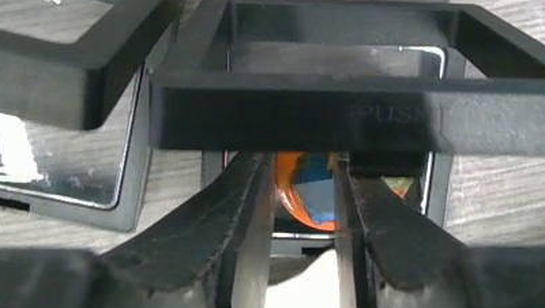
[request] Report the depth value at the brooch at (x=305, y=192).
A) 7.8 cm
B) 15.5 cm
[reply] B) 15.5 cm
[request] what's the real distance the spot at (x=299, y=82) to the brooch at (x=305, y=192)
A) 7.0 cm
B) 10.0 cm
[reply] A) 7.0 cm
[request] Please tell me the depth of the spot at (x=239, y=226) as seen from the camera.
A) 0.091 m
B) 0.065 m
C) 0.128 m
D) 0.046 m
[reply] A) 0.091 m
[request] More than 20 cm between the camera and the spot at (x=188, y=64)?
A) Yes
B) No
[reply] B) No
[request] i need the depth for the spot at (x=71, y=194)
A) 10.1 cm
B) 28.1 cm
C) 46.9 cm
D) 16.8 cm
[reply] D) 16.8 cm
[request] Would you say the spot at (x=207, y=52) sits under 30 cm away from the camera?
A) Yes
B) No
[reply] A) Yes
